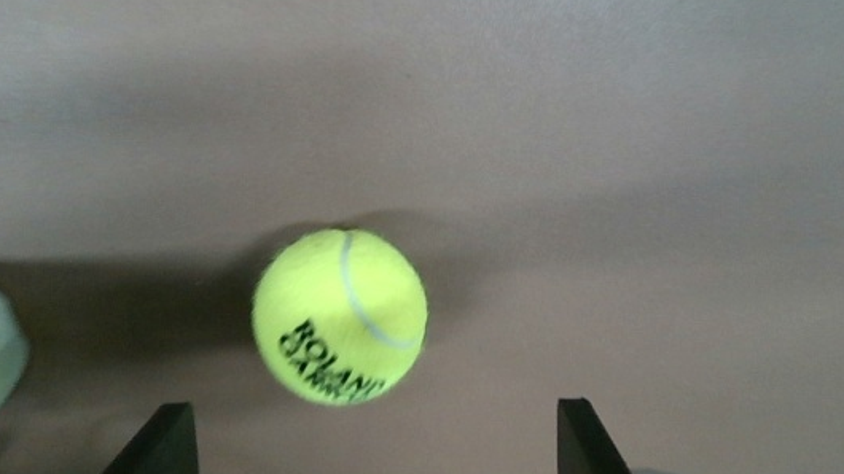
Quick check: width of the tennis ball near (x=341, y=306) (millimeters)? 66 mm
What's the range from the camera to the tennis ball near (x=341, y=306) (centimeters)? 22.0 cm
